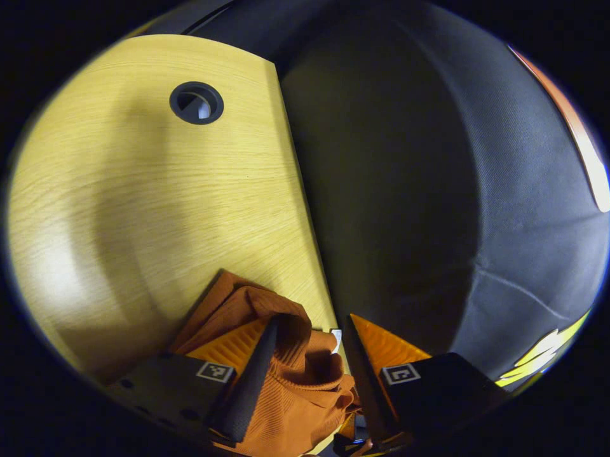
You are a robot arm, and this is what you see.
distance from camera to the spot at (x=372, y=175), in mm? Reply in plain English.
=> Along the camera's viewing axis, the spot at (x=372, y=175) is 191 mm out.
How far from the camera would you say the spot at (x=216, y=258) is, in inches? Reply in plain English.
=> From the lens, the spot at (x=216, y=258) is about 7.1 in away.
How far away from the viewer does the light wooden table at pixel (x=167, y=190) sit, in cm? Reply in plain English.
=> The light wooden table at pixel (x=167, y=190) appears at a camera distance of 13.9 cm.
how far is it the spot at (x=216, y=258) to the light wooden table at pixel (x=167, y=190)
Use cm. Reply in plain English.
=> From the spot at (x=216, y=258) to the light wooden table at pixel (x=167, y=190) it is 8.5 cm.
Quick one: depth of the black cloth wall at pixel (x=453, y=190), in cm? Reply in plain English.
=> The black cloth wall at pixel (x=453, y=190) lies at roughly 14.0 cm from the camera.
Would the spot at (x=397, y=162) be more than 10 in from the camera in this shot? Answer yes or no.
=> no
